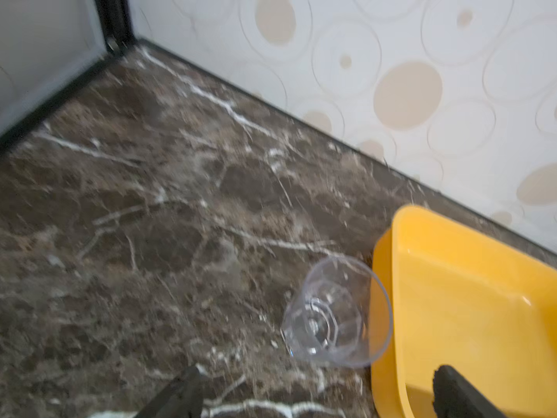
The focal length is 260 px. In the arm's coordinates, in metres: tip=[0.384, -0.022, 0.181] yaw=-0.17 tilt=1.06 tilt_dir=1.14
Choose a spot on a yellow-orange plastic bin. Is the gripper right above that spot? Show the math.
Yellow-orange plastic bin: at (489, 313)
Spot straight below the gripper: (232, 395)
Gap right in the picture ~ 0.367 m
Gap up in the picture ~ 0.100 m
Picture right, in the arm's axes = (cos(yaw), sin(yaw)) = (cos(-0.17), sin(-0.17)) = (0.986, -0.169)
Picture up, in the arm's axes = (-sin(yaw), cos(yaw)) = (0.169, 0.986)
Move = gap right * picture right + gap up * picture up = 0.367 * (0.986, -0.169) + 0.100 * (0.169, 0.986) = (0.379, 0.037) m
Target = tip + move = (0.384, -0.022) + (0.379, 0.037) = (0.763, 0.015) m
Distance to move = sqrt(0.379**2 + 0.037**2) = 0.381 m
Lined up (within 0.02 m)? 0.381 >= 0.02, so no
